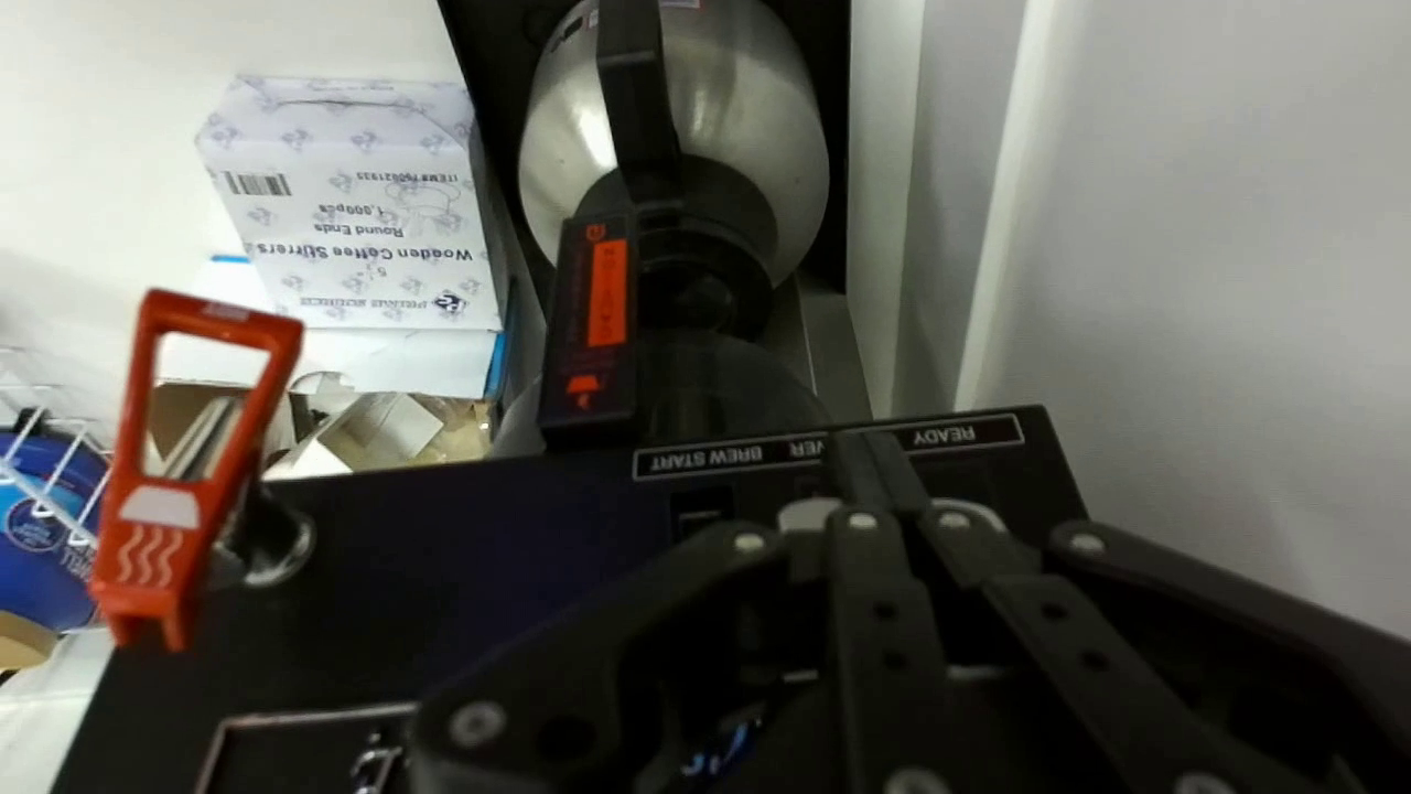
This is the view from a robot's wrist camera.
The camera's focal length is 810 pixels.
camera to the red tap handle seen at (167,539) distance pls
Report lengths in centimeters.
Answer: 14.2 centimeters
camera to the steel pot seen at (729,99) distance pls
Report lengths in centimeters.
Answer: 38.8 centimeters
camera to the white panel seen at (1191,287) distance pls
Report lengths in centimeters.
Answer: 25.0 centimeters
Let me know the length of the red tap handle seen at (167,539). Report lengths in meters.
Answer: 0.063 meters
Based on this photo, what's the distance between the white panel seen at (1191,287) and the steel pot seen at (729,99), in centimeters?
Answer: 22.4 centimeters
